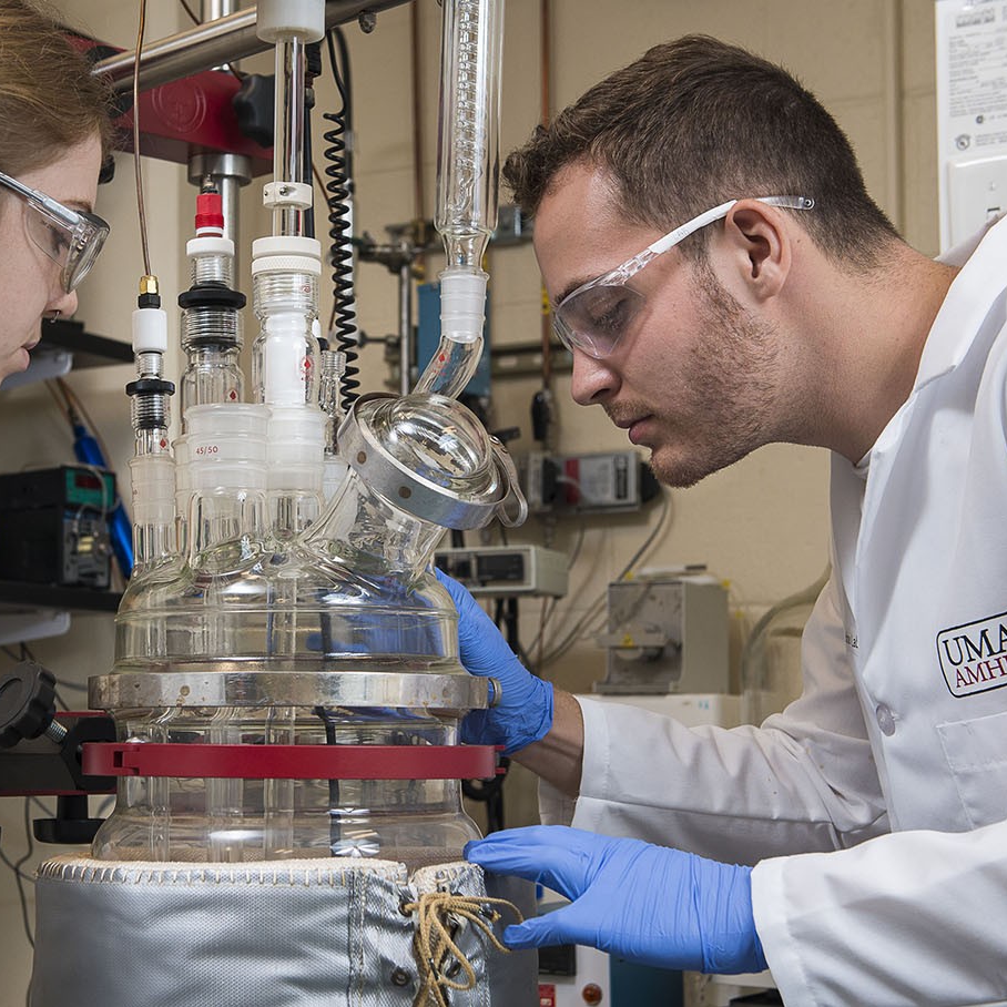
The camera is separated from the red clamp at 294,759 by 0.965 metres.
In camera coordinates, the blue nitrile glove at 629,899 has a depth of 1.079 metres.
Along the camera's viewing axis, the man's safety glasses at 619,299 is 1.313 metres out.
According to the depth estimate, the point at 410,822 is 1.067 metres from the camera.
